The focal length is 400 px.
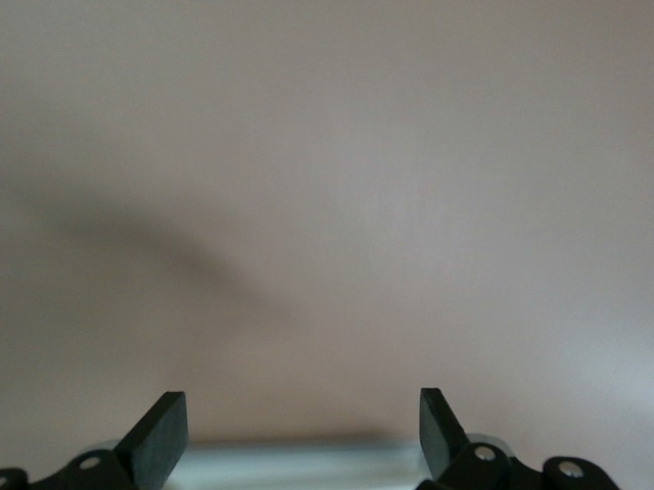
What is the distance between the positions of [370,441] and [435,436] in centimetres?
29.9

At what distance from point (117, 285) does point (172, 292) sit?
0.04 meters

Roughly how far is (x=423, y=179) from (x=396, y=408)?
0.757 feet

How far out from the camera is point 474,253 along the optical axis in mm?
380

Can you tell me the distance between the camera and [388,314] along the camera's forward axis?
380 millimetres

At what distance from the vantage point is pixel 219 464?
347 mm

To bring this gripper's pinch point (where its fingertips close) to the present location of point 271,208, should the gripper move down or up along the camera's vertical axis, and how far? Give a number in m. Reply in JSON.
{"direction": "up", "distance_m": 0.097}

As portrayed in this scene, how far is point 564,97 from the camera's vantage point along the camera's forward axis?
1.188 ft

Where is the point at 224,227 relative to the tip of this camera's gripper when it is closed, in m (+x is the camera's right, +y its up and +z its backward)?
(-0.080, 0.081, -0.174)

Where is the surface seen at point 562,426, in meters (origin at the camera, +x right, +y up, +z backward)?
(0.261, -0.199, -0.441)

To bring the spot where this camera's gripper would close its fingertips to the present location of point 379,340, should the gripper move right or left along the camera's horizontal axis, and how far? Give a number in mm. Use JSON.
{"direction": "right", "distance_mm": 58}

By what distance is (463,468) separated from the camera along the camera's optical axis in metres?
0.10

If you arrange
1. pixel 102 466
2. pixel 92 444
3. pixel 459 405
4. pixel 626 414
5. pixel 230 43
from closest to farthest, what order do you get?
pixel 102 466 < pixel 230 43 < pixel 92 444 < pixel 459 405 < pixel 626 414

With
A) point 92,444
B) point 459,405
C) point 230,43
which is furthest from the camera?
point 459,405

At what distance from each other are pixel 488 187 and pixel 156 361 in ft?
1.13

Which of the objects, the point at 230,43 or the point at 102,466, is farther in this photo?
the point at 230,43

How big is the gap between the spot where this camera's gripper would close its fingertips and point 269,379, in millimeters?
223

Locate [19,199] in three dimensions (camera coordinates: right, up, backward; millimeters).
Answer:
(-245, 39, -309)

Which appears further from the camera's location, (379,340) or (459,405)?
(459,405)

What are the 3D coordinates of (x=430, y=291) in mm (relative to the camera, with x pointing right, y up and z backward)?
(97, -40, -381)

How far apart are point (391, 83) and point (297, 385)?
0.29 m

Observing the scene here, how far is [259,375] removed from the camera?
0.37 m

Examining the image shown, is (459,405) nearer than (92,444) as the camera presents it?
No

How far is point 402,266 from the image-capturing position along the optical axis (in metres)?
0.37

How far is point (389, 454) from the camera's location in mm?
379

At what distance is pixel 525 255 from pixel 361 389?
0.688 feet

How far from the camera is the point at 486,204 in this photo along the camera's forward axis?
37.2 cm
